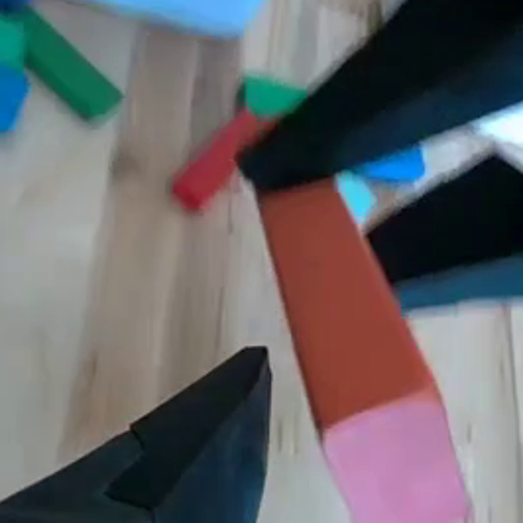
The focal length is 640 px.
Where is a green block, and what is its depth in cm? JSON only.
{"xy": [59, 65], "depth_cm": 36.8}
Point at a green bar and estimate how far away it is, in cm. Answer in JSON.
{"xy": [270, 97], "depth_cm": 43.8}
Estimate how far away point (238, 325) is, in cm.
38.8
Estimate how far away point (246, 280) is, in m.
0.400
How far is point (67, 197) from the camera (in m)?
0.363
